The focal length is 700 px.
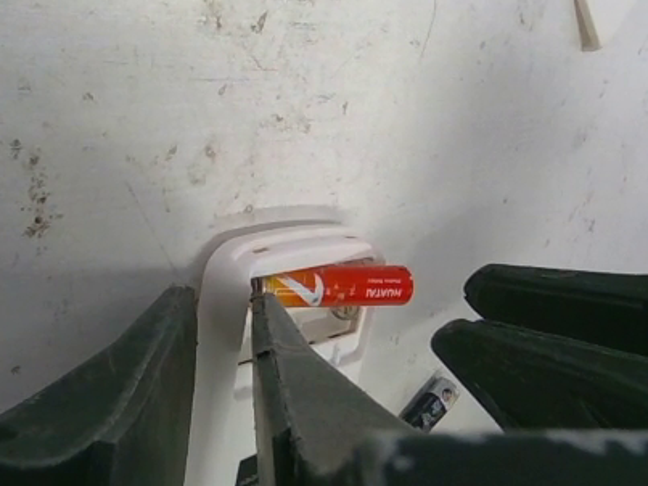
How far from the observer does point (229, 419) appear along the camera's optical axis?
169mm

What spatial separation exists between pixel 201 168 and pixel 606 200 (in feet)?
0.86

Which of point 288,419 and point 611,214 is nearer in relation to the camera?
point 288,419

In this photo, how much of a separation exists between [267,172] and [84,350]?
0.06 metres

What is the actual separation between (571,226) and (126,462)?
292 millimetres

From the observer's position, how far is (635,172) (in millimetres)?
375

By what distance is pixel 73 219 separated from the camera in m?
0.13

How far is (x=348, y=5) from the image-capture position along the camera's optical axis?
0.549 feet

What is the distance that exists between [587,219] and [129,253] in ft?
0.85

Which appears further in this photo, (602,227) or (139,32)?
(602,227)

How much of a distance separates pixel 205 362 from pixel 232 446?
0.03 metres

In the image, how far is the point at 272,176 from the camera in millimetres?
167

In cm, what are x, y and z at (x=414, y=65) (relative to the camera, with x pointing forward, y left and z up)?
(19.6, -2.4, 4.9)

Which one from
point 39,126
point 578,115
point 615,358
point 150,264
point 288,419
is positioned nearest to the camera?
point 288,419

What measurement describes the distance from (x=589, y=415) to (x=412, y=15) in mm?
110

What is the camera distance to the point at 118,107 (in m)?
0.13

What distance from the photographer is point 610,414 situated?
0.17 m

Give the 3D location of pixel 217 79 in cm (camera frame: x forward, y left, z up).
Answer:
(14.5, 2.3, 3.4)

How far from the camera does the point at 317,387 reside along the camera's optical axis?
0.09 m

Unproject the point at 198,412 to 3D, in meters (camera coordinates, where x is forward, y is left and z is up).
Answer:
(0.164, 0.030, -0.040)

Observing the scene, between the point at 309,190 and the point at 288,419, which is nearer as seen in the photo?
the point at 288,419

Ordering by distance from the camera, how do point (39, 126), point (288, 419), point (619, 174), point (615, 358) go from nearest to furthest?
point (288, 419) → point (39, 126) → point (615, 358) → point (619, 174)

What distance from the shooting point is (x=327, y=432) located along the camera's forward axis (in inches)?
3.03
